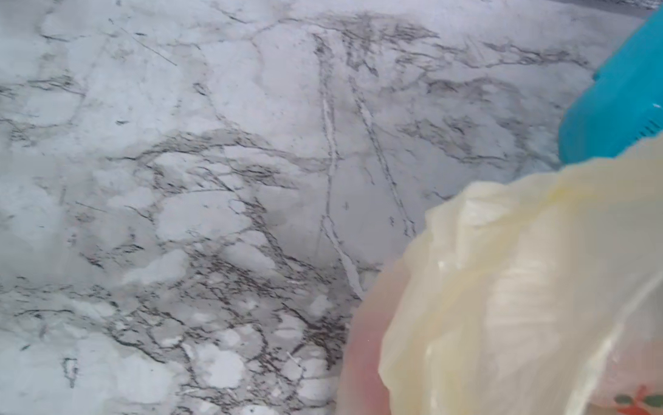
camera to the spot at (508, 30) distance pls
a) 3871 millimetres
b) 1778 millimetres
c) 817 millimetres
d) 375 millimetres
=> d
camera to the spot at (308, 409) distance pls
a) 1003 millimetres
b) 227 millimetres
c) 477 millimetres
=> b
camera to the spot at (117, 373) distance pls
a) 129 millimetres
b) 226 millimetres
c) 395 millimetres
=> b
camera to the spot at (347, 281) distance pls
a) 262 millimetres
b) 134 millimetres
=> a
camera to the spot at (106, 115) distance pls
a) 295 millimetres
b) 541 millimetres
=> a
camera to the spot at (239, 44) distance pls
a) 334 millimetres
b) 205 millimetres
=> a
